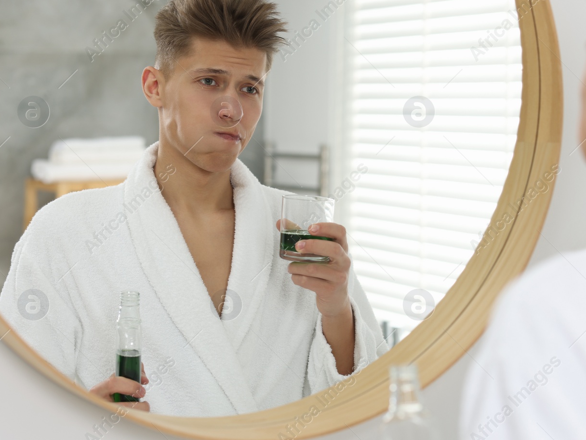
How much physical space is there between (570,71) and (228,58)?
43 centimetres

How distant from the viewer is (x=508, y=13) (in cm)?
113

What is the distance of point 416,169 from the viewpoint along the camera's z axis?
52.4 inches

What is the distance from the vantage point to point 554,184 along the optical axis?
522mm

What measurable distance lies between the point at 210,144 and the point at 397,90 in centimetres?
66

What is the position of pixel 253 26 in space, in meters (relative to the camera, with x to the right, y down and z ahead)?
(-0.05, -0.26, 0.79)

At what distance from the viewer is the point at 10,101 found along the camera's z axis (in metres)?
1.19

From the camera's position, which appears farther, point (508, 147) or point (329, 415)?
point (508, 147)

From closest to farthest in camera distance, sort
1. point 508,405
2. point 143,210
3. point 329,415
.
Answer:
point 508,405, point 329,415, point 143,210

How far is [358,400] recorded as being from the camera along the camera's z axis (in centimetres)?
51

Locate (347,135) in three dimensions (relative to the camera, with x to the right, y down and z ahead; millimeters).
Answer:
(131, -202, 1409)

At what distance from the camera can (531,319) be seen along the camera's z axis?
0.27m

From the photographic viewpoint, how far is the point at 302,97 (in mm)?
1367

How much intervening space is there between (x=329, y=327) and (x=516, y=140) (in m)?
0.36

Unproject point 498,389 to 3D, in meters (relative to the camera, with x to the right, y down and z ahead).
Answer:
(0.09, 0.08, 0.27)

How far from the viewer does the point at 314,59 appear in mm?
1387

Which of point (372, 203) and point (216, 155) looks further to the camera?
point (372, 203)

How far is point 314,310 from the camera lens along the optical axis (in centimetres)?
80

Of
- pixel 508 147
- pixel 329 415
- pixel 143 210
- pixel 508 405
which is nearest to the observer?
pixel 508 405

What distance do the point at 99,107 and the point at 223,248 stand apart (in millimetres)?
628

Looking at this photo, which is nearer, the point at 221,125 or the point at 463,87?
the point at 221,125

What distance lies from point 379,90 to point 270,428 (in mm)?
1030

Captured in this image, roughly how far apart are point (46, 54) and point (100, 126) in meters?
0.17
